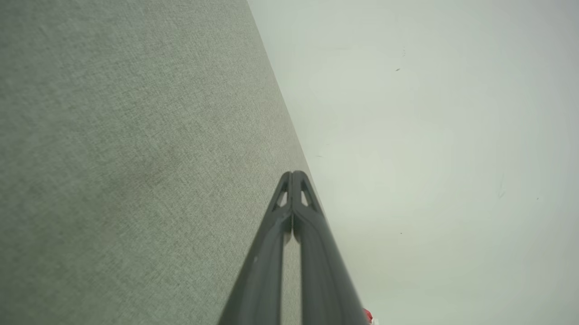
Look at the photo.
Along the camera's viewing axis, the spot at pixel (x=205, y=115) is 22.6 centimetres out.
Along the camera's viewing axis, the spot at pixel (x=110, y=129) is 13.7 centimetres out.
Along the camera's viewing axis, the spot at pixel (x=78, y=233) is 11.3 centimetres out.
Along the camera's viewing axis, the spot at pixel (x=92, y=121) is 12.8 centimetres out.
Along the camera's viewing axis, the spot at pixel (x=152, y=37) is 18.1 centimetres out.
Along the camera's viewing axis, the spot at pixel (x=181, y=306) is 16.1 centimetres out.
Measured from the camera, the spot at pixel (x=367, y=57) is 51.2 centimetres away.
